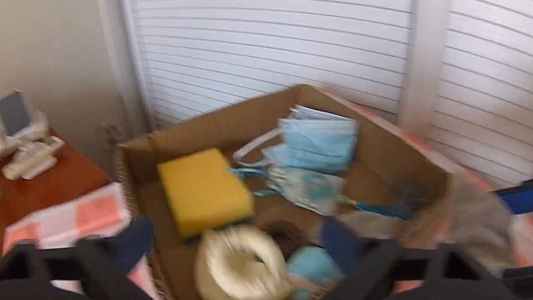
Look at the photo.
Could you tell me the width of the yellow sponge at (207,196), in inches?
About 2.7 inches
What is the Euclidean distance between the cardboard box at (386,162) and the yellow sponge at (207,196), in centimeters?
About 18.6 centimeters
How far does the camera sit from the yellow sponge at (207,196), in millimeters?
About 278 millimeters
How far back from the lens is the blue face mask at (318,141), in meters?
About 0.324 meters
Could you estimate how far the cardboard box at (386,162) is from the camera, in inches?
About 11.8 inches
